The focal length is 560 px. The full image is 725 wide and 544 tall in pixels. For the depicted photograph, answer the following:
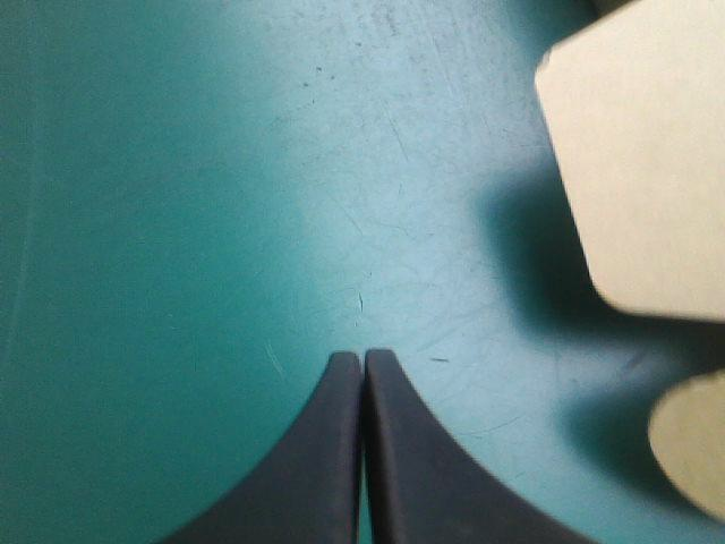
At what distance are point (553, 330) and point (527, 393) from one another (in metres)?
0.036

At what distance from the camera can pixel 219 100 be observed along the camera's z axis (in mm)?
334

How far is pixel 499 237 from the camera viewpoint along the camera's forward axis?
309 mm

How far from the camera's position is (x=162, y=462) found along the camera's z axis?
10.90 inches

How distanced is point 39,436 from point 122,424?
41 mm

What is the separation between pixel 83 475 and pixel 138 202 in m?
0.143

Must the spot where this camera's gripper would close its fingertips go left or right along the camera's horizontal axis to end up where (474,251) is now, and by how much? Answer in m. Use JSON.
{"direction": "right", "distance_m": 0.062}

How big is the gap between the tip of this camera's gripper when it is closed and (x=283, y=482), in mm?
50

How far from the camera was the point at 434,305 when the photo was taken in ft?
0.977

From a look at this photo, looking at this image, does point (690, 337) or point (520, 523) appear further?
point (690, 337)

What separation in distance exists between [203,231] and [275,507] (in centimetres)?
26.0

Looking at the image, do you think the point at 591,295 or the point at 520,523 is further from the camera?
the point at 591,295

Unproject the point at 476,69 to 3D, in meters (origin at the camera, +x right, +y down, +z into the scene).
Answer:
(0.071, -0.105, 0.339)

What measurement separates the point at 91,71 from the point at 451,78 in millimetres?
216

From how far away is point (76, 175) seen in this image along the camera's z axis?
0.321 m

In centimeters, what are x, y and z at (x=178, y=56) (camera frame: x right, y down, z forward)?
(-10.9, -11.4, 34.3)

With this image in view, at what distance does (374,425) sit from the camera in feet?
0.297

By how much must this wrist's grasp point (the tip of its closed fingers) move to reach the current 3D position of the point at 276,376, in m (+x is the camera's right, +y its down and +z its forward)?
(-0.043, 0.037, 0.168)

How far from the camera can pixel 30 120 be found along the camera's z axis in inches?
13.06

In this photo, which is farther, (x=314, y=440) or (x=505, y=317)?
(x=505, y=317)

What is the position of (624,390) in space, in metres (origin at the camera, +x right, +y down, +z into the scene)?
(0.134, 0.074, 0.284)

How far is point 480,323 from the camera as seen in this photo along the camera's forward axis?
0.295m

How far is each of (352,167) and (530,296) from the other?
0.121 metres

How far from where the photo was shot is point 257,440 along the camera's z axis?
279mm

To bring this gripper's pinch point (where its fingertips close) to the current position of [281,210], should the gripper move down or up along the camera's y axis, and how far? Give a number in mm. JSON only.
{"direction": "up", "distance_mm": 51}
